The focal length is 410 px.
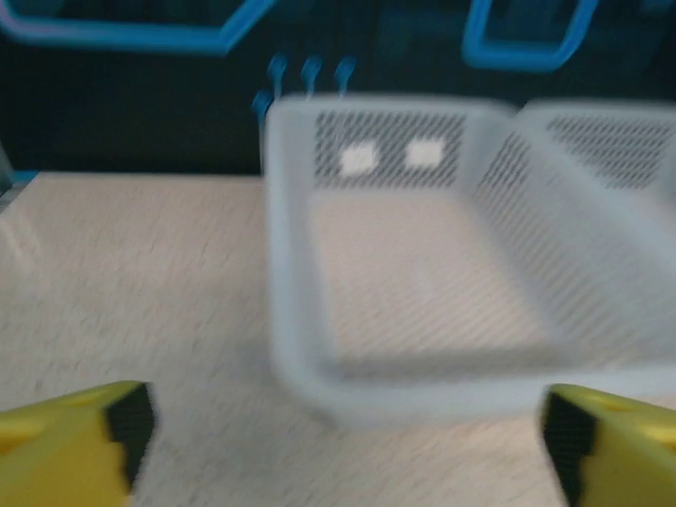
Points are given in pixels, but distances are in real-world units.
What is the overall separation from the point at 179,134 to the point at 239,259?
0.198m

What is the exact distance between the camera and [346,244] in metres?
0.406

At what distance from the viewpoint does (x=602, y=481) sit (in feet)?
0.238

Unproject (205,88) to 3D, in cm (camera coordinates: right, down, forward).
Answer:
(-14.6, -18.2, 45.1)

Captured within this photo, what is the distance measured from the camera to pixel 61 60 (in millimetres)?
421

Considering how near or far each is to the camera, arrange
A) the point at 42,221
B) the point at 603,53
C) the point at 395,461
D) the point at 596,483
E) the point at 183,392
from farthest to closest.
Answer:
1. the point at 603,53
2. the point at 42,221
3. the point at 183,392
4. the point at 395,461
5. the point at 596,483

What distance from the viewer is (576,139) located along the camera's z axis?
1.597ft

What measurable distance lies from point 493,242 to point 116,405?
39.7cm

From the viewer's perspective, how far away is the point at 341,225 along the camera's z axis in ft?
1.410

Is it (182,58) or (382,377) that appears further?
(182,58)

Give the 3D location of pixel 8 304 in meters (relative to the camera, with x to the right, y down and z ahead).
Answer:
(-0.265, 0.042, 0.328)

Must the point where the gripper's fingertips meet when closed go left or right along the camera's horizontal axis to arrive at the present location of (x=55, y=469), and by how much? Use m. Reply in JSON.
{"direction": "left", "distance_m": 0.047}

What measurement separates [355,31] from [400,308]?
29.2cm

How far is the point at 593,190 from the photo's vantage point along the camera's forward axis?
1.067ft

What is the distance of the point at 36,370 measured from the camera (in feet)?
0.938

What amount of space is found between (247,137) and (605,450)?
0.480 metres

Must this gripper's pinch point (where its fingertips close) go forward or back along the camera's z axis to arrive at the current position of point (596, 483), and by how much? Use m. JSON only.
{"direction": "back", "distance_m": 0.019}

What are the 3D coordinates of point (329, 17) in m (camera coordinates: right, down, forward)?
(-0.009, -0.240, 0.417)

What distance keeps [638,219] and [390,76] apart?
0.941 feet

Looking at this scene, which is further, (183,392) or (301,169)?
(301,169)

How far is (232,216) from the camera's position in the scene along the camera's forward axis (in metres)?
0.438

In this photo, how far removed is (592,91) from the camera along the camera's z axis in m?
0.490

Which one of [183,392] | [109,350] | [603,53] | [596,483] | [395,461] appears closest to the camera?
[596,483]

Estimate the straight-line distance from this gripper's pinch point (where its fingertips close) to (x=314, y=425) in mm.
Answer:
196

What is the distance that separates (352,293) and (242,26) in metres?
0.293

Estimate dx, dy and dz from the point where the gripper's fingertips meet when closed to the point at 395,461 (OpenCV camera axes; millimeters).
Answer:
(35, 97, 164)
